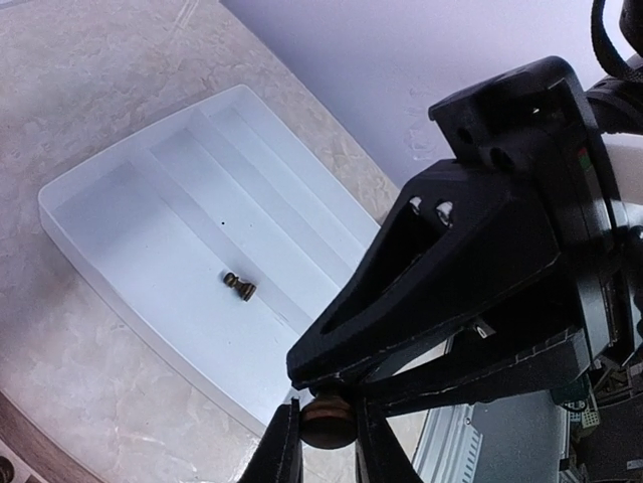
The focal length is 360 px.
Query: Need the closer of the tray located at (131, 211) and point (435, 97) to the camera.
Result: tray located at (131, 211)
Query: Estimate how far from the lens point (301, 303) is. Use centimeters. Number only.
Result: 33.7
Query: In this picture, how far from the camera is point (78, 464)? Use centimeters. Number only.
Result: 14.5
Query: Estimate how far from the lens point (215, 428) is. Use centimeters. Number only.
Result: 23.3
